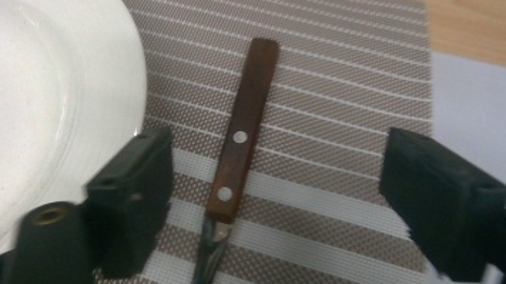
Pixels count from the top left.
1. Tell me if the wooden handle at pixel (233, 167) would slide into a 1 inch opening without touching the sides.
Yep
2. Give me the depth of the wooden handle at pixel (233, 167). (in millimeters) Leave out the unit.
136
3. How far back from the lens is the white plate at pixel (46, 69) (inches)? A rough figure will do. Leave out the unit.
6
